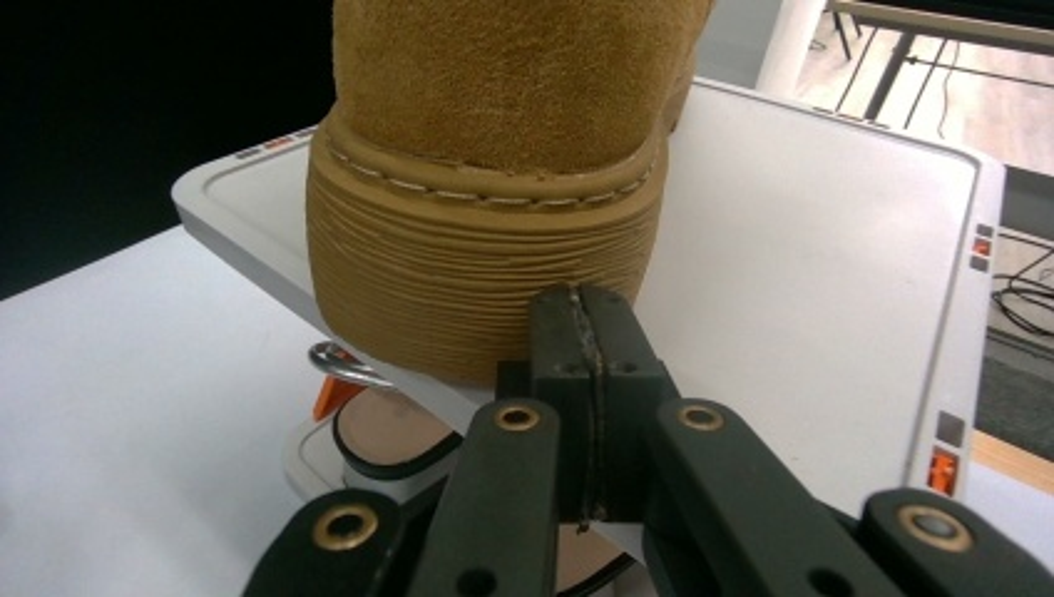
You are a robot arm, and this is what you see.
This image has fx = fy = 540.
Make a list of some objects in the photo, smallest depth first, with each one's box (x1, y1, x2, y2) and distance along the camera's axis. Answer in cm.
- brown suede boot: [306, 0, 713, 383]; 10.7 cm
- white plastic board: [174, 80, 1004, 515]; 16.1 cm
- shiny metal object: [308, 341, 395, 391]; 23.8 cm

